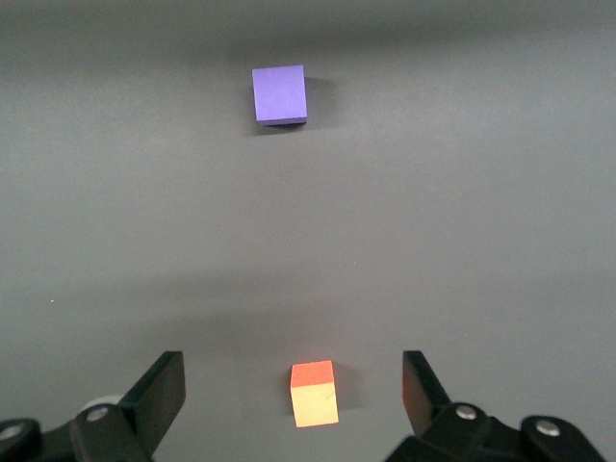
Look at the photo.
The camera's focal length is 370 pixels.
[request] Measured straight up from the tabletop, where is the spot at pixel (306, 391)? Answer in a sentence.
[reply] The spot at pixel (306, 391) is 58mm above the tabletop.
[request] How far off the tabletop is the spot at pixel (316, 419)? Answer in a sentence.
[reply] Relative to the tabletop, the height of the spot at pixel (316, 419) is 58mm.
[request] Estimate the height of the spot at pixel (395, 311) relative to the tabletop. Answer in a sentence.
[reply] Relative to the tabletop, the height of the spot at pixel (395, 311) is 0mm.
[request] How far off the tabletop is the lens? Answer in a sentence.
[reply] The lens's height over the tabletop is 528mm.
